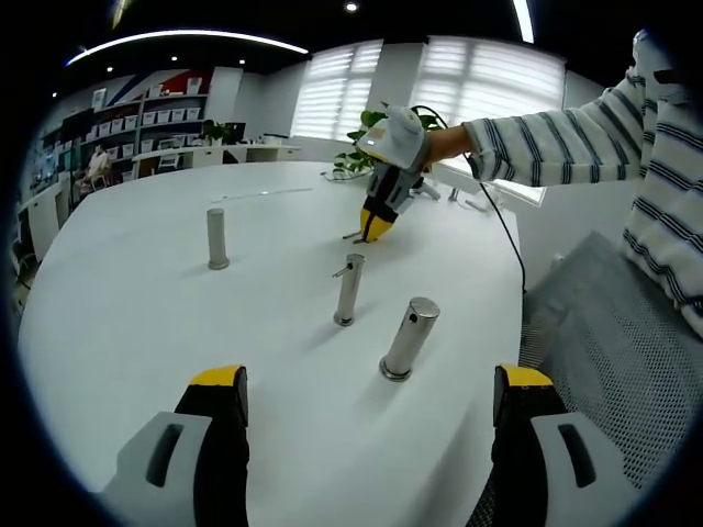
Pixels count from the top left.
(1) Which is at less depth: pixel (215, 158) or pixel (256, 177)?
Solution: Pixel (256, 177).
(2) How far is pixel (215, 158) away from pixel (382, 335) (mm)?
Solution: 2928 millimeters.
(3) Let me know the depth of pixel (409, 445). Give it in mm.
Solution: 111 millimeters.
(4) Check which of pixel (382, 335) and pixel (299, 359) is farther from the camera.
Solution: Pixel (382, 335).
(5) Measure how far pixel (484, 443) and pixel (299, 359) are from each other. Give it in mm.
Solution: 150 millimeters.
